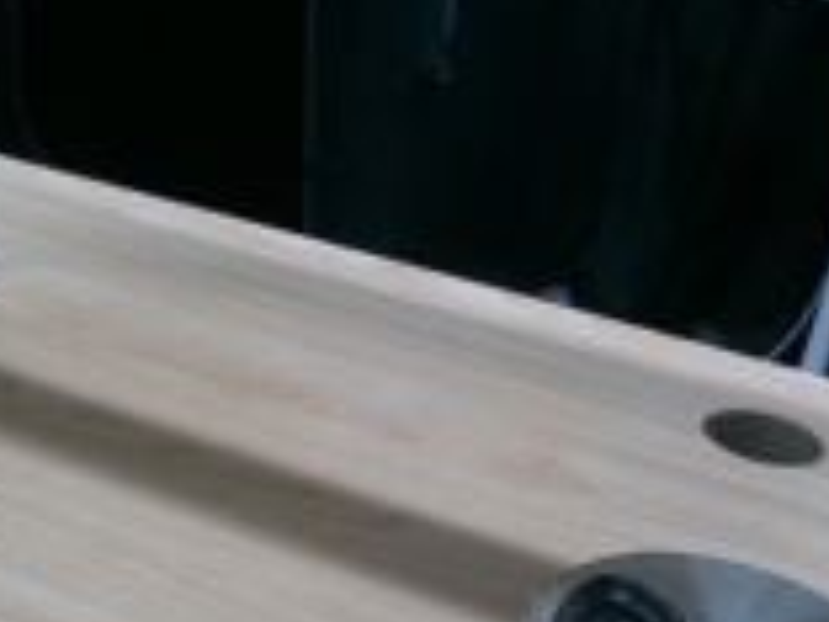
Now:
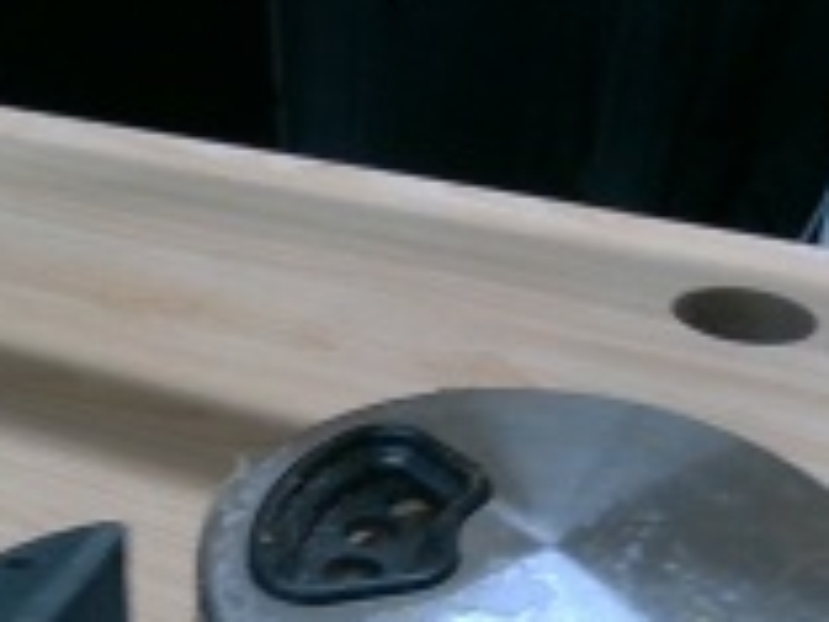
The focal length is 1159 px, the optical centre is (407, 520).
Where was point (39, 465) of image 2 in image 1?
[184, 527]
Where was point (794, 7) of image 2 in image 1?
[798, 116]
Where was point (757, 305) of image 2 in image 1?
[774, 429]
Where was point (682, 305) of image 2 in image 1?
[710, 424]
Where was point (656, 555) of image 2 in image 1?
out of view
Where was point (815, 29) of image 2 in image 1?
[817, 137]
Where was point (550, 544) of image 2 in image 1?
out of view
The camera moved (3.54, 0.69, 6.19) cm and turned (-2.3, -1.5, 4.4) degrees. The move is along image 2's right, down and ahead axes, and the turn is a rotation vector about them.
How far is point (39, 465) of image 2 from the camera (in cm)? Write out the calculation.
In image 1: (184, 527)
Lens distortion: small
Corrected for the turn = (184, 527) rotated by (2.3, 1.5, -4.4) degrees = (215, 496)
Disparity in x = 215 - 39 = 176 px
Pixels from centre = 215 - 407 = -192 px
Depth = (focal length * move right - pixels from centre * move ahead) / disparity = (1159 * 3.54 - (-192) * 6.19) / 176 = (4102.86 - (-1188.48)) / 176 = 5291.34 / 176 = 30.1 cm
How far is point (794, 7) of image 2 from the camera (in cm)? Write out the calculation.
In image 1: (798, 116)
Lens distortion: small
Corrected for the turn = (798, 116) rotated by (2.3, 1.5, -4.4) degrees = (804, 28)
Disparity in y = 28 - 7 = 21 px
Pixels from centre = 28 - 520 = -492 px
Depth = (focal length * move down - pixels from centre * move ahead) / disparity = (1159 * 0.69 - (-492) * 6.19) / 21 = (799.71 - (-3045.48)) / 21 = 3845.19 / 21 = 183.1 cm
